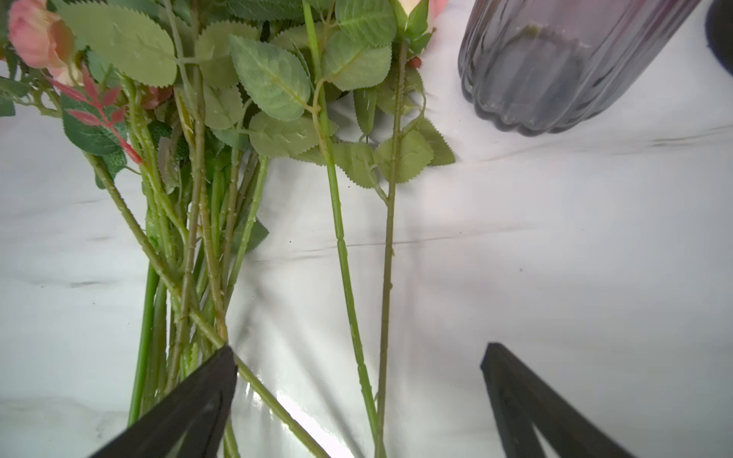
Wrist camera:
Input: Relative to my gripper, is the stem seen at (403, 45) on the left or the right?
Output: right
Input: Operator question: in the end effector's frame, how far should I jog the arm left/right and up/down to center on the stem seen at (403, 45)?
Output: 3.1 cm to the right and 11.0 cm up
